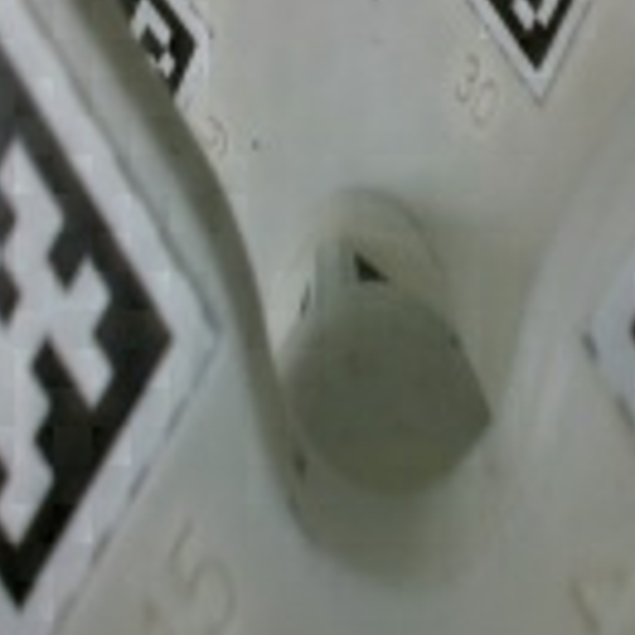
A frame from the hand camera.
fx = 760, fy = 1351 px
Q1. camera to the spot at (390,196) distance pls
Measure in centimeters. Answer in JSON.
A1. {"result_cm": 17}

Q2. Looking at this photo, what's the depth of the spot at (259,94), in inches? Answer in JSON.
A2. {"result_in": 6}

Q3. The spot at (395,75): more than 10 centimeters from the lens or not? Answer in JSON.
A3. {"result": true}

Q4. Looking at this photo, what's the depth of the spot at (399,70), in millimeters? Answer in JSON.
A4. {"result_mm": 163}

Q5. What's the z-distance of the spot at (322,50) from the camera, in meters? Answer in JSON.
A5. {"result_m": 0.16}

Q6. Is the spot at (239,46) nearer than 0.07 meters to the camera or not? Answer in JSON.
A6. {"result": false}

